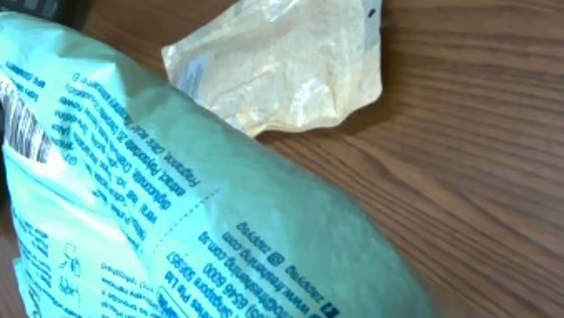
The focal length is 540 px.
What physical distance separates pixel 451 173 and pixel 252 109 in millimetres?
159

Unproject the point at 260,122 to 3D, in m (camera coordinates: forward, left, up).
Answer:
(0.419, 0.017, 0.028)

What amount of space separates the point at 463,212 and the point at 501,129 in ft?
0.18

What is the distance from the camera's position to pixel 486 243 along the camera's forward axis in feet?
1.05

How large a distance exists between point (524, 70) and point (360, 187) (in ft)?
0.42

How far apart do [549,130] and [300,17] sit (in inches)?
7.74

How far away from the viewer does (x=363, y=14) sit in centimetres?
38.7

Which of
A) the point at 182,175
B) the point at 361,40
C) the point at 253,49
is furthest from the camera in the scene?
the point at 253,49

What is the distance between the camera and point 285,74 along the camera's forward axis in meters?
0.40

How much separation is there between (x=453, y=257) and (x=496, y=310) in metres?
0.04

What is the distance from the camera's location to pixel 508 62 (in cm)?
33.9

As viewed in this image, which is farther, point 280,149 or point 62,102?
point 280,149

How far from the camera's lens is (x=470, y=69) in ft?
1.16

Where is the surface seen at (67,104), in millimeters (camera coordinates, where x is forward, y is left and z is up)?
(104, 42, 11)

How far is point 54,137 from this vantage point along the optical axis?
0.11 m

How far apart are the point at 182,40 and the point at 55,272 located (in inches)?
16.89

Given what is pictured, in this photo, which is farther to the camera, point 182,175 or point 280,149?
point 280,149

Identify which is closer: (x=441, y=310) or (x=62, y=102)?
(x=62, y=102)

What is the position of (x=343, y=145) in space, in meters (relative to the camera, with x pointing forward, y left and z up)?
(0.395, -0.044, 0.010)

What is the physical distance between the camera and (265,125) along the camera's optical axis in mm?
415

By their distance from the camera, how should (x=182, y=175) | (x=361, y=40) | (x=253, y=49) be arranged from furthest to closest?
1. (x=253, y=49)
2. (x=361, y=40)
3. (x=182, y=175)

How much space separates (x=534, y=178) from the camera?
31.4 cm

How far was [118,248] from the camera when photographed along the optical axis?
0.349 ft
